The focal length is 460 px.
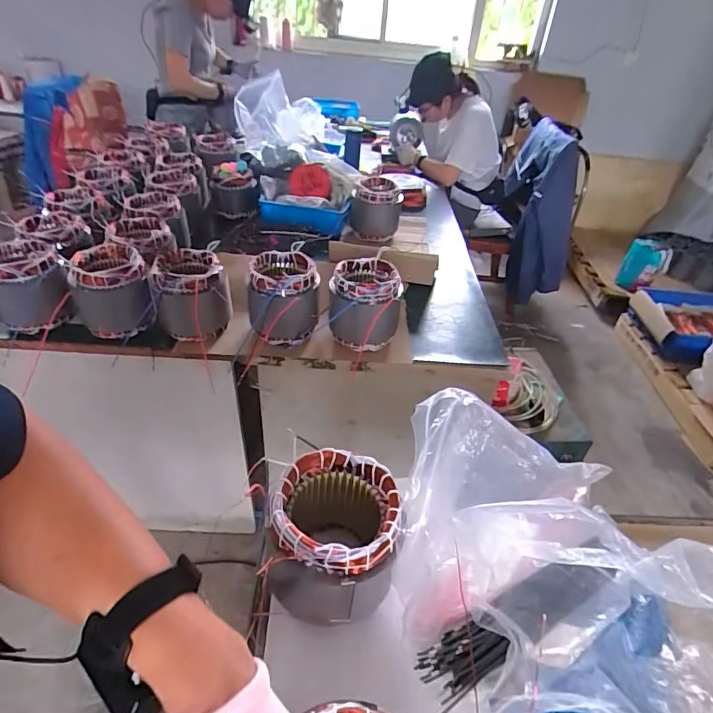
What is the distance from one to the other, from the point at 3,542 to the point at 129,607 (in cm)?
9.7

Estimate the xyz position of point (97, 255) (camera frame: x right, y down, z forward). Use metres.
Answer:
(-0.594, -0.230, 1.063)

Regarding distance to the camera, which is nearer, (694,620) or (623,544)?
(623,544)

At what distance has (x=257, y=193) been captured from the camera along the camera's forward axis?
1581 millimetres

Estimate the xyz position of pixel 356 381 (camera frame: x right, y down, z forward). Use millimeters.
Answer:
(-1, 63, 1154)

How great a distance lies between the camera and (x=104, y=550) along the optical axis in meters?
0.311

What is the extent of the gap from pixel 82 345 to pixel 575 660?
1081mm

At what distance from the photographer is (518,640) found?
503 millimetres

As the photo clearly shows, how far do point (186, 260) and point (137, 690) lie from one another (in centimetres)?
90.8

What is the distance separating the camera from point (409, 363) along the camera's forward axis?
3.526 ft

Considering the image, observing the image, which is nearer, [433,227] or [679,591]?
[679,591]

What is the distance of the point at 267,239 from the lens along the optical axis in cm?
145.2

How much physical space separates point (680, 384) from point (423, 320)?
5.903 feet

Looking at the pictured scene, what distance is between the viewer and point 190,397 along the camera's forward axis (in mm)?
1081

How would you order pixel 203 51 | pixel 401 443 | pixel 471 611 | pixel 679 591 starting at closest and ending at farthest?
pixel 679 591, pixel 471 611, pixel 401 443, pixel 203 51

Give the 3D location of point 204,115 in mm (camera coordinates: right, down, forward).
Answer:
(-709, -1127, 2170)

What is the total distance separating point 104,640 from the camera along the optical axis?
0.938 ft

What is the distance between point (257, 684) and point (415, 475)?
24.2 cm

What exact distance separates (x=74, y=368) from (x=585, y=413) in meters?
2.238

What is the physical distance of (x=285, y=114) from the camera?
6.450 ft

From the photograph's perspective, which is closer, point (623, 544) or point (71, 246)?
point (623, 544)

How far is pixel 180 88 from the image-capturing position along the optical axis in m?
2.306

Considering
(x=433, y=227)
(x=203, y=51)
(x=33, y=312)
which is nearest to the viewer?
(x=33, y=312)
